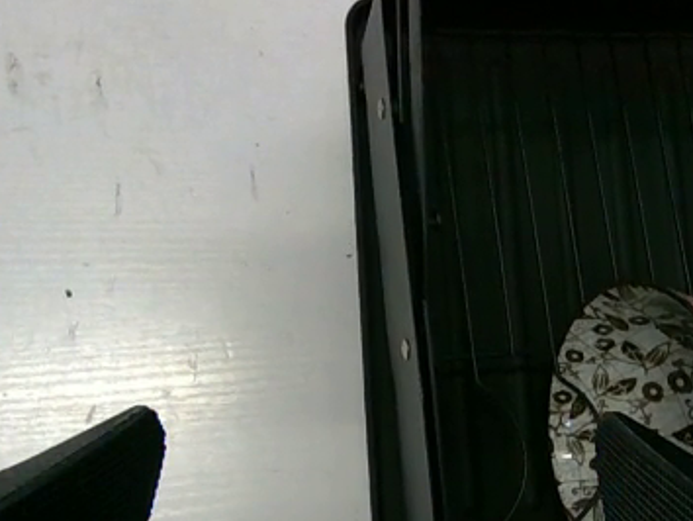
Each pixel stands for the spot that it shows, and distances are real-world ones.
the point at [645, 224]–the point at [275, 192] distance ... 18 cm
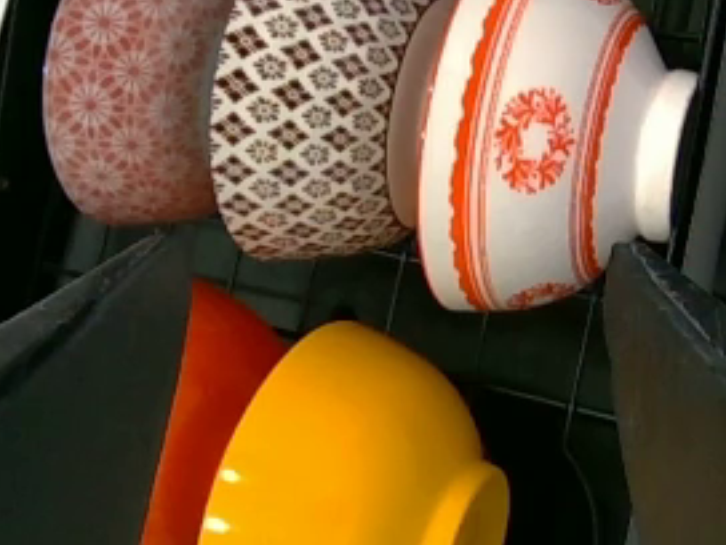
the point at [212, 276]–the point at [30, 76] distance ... 11 cm
